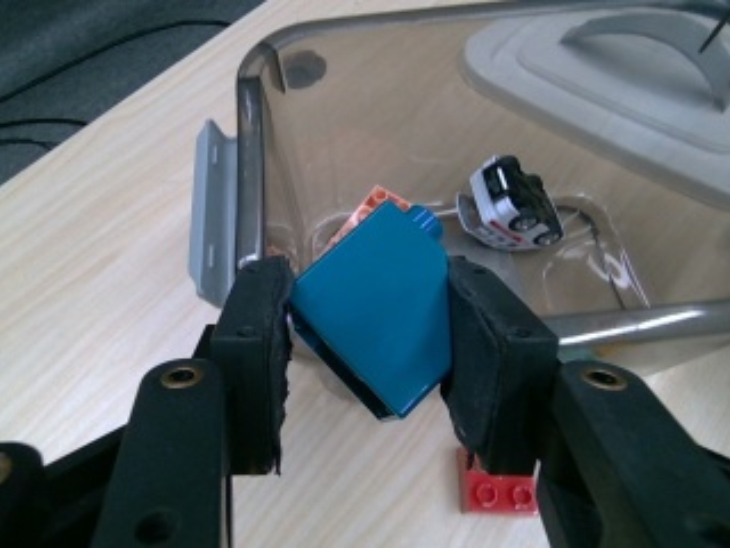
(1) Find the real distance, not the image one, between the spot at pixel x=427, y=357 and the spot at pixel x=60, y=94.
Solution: 155.2 cm
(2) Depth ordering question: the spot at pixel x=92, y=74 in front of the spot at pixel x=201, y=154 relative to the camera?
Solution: no
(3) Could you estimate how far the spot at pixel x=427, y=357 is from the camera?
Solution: 9.7 cm
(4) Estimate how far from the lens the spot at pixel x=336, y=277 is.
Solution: 10.3 cm
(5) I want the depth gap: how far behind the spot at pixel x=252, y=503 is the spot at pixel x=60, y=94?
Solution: 104.3 cm
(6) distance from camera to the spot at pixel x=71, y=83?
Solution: 130.9 cm
